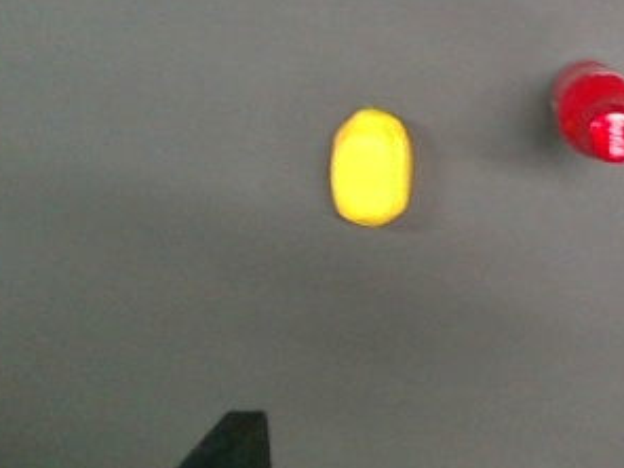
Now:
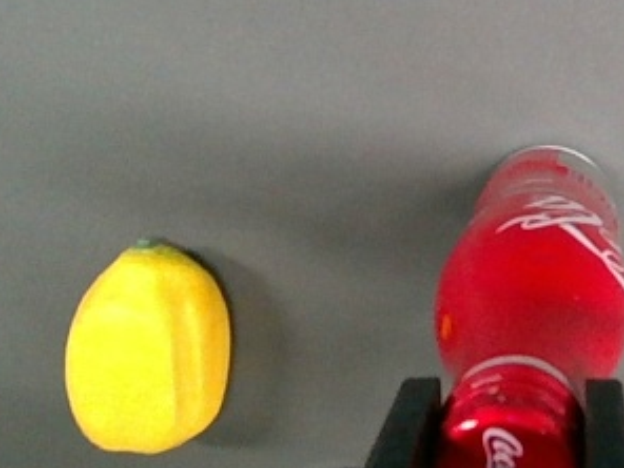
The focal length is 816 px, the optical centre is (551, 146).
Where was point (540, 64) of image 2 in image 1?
[582, 4]
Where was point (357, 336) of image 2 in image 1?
[482, 162]
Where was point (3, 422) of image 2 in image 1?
[277, 222]
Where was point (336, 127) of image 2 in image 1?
[470, 43]
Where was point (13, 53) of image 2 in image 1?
[290, 7]
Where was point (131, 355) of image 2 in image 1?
[372, 163]
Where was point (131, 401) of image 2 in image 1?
[371, 190]
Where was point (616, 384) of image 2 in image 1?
on the gripper
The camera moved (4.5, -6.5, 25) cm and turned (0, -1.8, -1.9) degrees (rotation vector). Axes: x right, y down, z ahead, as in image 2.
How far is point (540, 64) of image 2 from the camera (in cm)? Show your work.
In image 1: (582, 4)
Lens distortion: small
Without the rotation = (582, 4) rotated by (0, 1.8, 1.9) degrees = (612, 5)
Shift in x = 612 - 540 = 72 px
Pixels from centre = 612 - 551 = 61 px
Depth = (focal length * move right - pixels from centre * move ahead) / shift = (816 * 4.5 - 61 * 25) / 72 = (3672 - 1525) / 72 = 2147 / 72 = 29.8 cm
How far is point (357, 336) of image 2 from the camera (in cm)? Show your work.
In image 1: (482, 162)
Lens distortion: small
Without the rotation = (482, 162) rotated by (0, 1.8, 1.9) degrees = (507, 160)
Shift in y = 160 - 336 = -176 px
Pixels from centre = 160 - 146 = 14 px
Depth = (focal length * move down - pixels from centre * move ahead) / shift = (816 * (-6.5) - 14 * 25) / (-176) = (-5304 - 350) / (-176) = -5654 / (-176) = 32.1 cm
